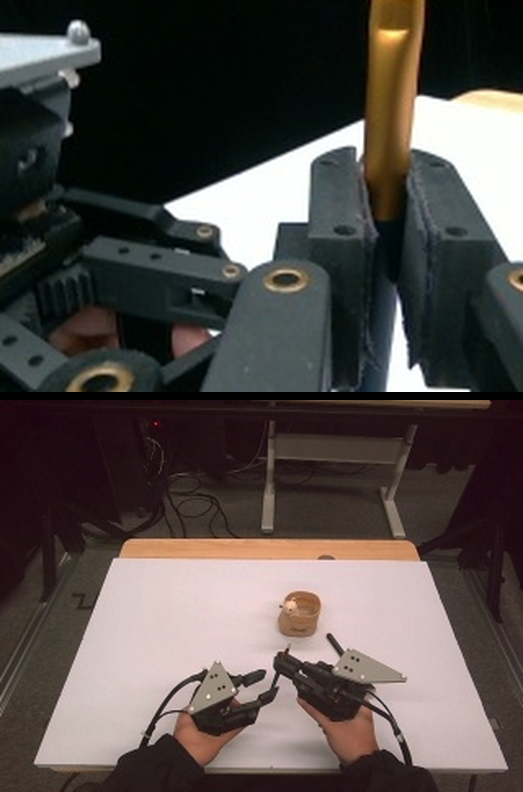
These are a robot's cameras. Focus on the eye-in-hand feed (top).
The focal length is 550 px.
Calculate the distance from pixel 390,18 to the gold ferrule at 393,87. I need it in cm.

about 1.1 centimetres

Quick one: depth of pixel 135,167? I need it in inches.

about 45.9 inches

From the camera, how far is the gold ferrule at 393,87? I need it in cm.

about 9.0 centimetres

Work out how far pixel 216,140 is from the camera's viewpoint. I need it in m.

about 1.240 metres

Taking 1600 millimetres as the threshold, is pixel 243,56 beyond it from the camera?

no

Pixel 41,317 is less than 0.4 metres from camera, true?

yes

